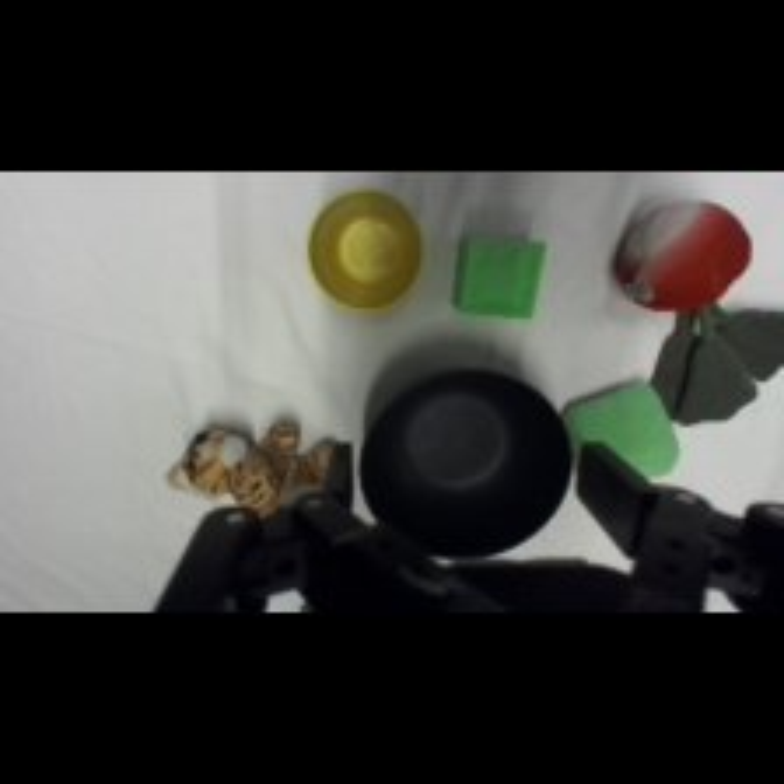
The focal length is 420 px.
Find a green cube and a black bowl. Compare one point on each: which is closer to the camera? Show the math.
Green cube: pixel (498, 274), depth ≈ 31.5 cm
Black bowl: pixel (467, 460), depth ≈ 41.4 cm
Compare the depths: 31.5 < 41.4
Answer: green cube
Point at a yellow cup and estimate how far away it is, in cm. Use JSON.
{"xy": [365, 250], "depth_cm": 35.7}
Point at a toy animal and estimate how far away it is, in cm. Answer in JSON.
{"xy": [250, 467], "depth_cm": 37.8}
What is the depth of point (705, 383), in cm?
36.7
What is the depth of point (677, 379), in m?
0.377
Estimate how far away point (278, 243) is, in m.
0.358
